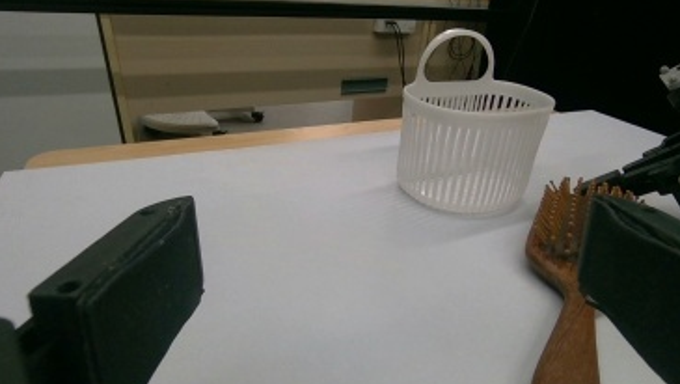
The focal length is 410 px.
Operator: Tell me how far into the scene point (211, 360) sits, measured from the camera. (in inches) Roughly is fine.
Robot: About 8in.
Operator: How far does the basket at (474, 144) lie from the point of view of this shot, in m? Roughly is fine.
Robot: About 0.31m.
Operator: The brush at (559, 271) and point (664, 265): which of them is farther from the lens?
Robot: The brush at (559, 271).
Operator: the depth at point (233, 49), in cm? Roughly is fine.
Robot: About 137cm.
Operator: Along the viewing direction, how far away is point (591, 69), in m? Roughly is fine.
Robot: About 1.12m.
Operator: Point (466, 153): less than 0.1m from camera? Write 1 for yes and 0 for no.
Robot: 0
